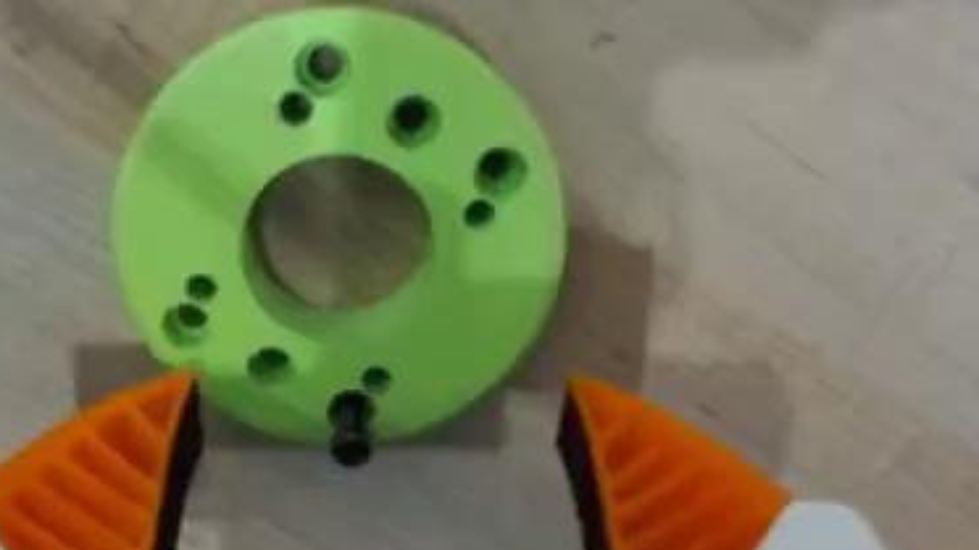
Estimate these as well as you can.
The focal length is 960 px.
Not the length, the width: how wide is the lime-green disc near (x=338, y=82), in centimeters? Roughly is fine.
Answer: About 9cm across.
